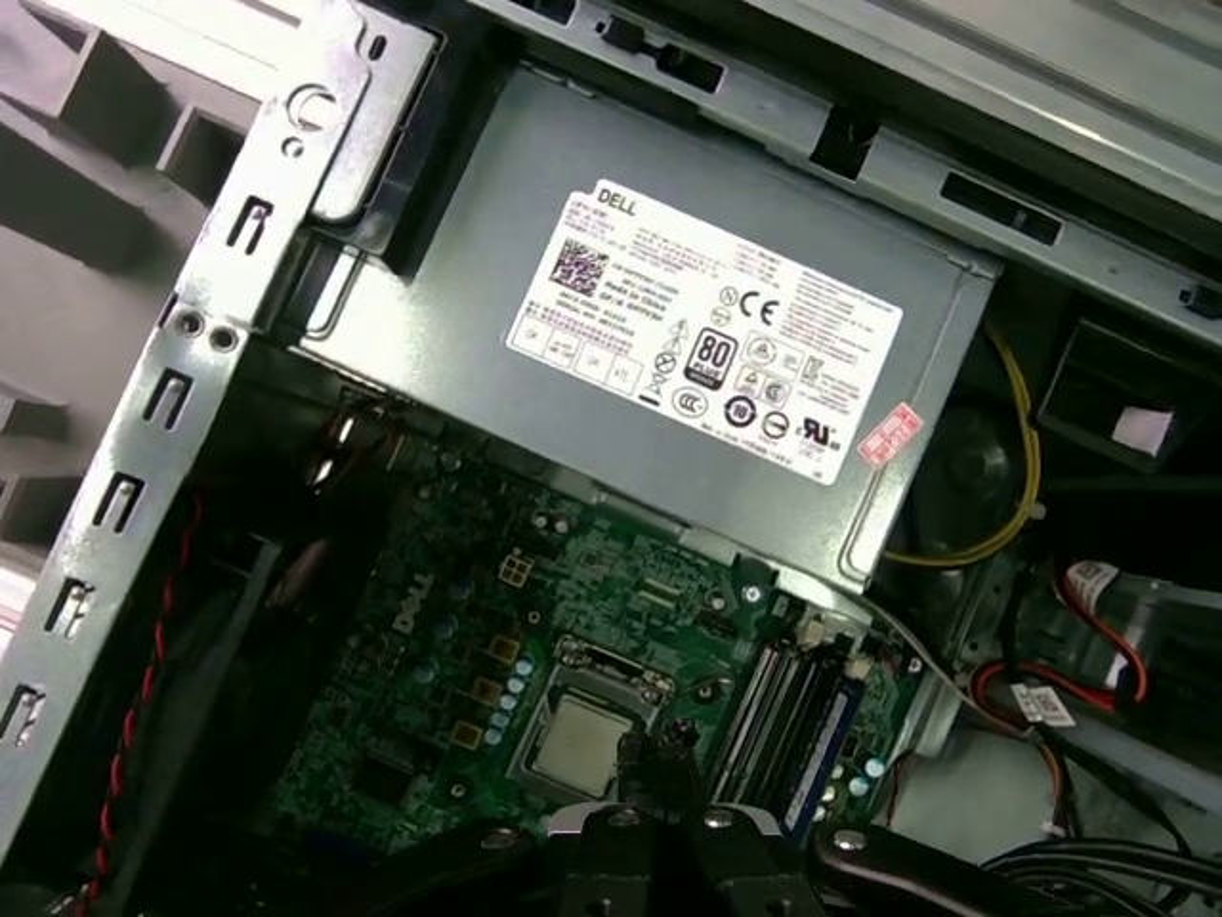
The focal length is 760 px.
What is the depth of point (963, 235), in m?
0.16
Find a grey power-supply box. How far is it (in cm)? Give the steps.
Position in the image: (573, 211)
Edges: (447, 214), (929, 433)
Size in pixels = √((929 − 447)² + (433 − 214)²) = 529 px
Actual size ≈ 11.5 cm
Depth = focal length × actual size / size in pixels = 760 × 11.5 / 529 = 16.5 cm
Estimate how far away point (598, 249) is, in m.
0.16
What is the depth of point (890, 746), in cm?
30.6
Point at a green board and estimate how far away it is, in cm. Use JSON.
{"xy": [411, 726], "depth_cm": 29.9}
